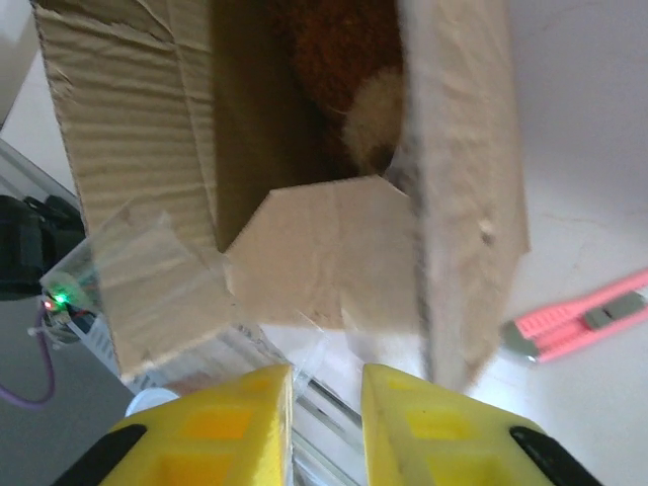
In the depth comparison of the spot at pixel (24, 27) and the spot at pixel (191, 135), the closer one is the spot at pixel (191, 135).
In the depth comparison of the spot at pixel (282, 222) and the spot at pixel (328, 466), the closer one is the spot at pixel (282, 222).
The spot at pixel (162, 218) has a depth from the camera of 16.6 cm.
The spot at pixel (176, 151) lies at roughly 17.4 cm from the camera.
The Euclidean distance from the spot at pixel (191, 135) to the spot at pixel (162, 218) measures 4.3 cm.
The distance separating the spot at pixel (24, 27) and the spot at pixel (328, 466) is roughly 67.7 cm.
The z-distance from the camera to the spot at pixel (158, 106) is 16.7 cm.
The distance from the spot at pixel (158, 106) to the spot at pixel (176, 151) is 1.9 cm.
